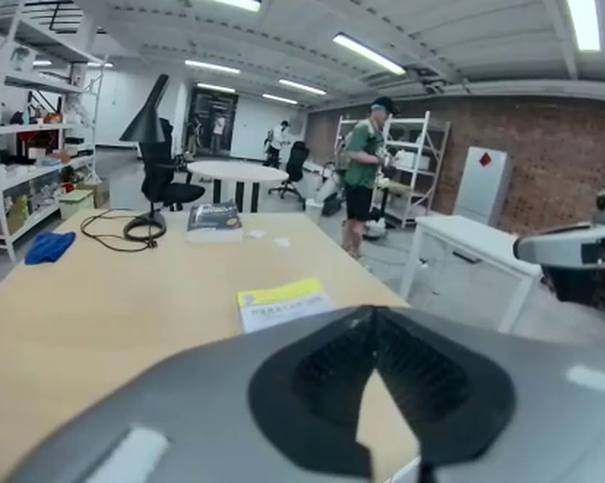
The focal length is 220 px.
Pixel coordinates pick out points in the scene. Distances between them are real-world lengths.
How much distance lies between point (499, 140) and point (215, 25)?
4.938 meters

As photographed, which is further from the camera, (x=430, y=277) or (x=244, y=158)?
(x=244, y=158)

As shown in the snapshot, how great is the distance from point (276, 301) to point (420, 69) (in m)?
4.197

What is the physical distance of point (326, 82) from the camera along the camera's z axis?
463.4cm

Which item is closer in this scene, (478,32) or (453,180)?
(478,32)

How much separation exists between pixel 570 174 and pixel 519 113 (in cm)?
114.4

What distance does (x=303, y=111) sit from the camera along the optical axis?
5457 mm

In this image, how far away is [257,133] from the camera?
565.7 centimetres

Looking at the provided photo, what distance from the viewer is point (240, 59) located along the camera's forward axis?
4.219 m

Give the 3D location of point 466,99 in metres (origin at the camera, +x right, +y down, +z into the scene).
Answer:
(2.569, -2.278, 2.419)

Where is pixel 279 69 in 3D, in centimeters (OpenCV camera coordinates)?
(-80.0, -410.2, 451.9)

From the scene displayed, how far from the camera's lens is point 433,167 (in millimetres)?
3205

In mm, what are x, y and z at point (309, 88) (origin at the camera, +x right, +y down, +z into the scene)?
(-29, -3707, 4673)

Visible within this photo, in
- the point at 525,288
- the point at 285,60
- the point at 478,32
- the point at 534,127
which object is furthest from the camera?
the point at 285,60

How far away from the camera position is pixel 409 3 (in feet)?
4.167

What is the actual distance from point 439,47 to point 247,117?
4.838 metres

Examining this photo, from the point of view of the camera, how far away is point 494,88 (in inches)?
68.96

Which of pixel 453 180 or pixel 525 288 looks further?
pixel 453 180

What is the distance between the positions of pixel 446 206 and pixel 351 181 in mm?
2291

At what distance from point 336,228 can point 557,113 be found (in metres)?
3.465

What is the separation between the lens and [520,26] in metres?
0.794

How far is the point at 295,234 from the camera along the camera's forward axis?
2.956 feet

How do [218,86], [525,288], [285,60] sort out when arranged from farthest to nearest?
[218,86] > [285,60] > [525,288]
